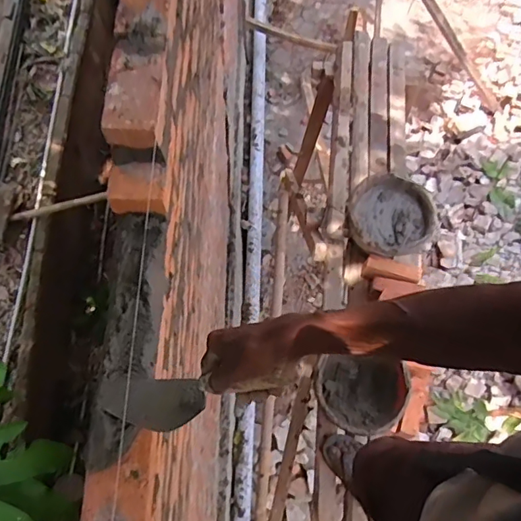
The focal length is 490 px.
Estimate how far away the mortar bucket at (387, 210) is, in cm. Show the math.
Opposite edges: (347, 215), (437, 215)
Actual size ~ 26.8 cm
Size in the image = 437 - 347 = 90 px
Depth = focal length * actual size / size in the image = 490 * 26.8 / 90 = 145.9 cm
